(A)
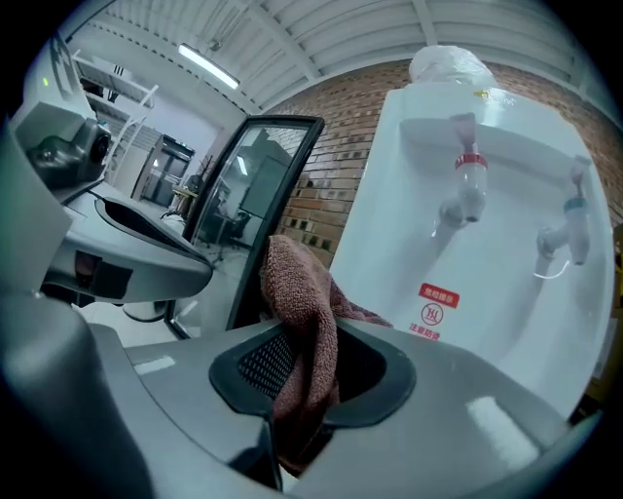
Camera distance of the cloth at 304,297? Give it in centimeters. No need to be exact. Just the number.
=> 8
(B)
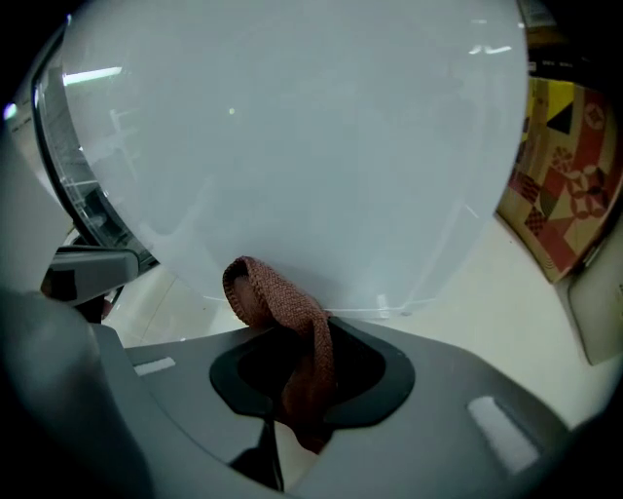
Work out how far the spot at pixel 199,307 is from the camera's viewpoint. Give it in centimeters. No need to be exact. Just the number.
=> 22
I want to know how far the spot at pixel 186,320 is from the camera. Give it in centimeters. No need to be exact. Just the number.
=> 20
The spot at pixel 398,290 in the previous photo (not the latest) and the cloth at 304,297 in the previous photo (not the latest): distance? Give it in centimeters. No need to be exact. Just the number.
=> 9
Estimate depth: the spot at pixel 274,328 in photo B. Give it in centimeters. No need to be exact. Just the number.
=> 8
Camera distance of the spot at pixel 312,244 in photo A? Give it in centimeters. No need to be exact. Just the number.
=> 67
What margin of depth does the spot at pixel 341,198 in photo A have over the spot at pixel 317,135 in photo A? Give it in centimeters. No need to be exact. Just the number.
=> 19
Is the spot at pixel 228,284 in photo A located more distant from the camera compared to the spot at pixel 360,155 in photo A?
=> No
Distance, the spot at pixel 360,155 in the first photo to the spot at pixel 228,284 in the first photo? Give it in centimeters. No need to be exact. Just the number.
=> 80
